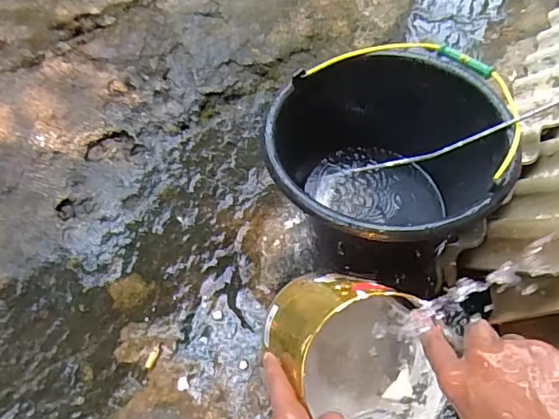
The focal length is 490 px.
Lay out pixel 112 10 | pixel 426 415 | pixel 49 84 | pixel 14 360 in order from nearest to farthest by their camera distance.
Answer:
pixel 426 415, pixel 14 360, pixel 49 84, pixel 112 10

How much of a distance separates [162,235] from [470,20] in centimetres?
78.8

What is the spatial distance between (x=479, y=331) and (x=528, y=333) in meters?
0.200

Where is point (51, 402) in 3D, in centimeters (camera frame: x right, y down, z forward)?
(-27.2, 23.0, 59.1)

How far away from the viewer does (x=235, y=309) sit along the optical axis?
2.210 feet

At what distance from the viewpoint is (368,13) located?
992mm

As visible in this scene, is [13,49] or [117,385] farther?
[13,49]

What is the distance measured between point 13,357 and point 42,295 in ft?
0.258

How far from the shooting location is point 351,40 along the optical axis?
95.3 cm

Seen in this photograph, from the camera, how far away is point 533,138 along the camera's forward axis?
0.707m

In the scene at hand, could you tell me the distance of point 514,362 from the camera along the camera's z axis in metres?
0.348

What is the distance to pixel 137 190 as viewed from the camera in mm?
711

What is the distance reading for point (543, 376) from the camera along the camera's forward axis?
0.338m

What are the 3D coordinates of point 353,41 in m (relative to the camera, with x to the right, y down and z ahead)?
(0.143, -0.326, 0.953)

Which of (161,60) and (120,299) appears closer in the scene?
(120,299)

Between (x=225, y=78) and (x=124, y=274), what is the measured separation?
1.227 ft

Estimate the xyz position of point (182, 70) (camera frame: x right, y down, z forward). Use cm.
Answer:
(-16.1, -23.1, 81.7)

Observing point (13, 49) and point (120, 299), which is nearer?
point (120, 299)

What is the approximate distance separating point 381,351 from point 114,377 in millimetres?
329

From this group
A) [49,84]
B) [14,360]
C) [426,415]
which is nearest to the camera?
[426,415]

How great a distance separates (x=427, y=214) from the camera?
2.345 feet

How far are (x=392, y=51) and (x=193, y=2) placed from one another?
41.5 cm

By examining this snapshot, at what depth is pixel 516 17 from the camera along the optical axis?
3.410 feet
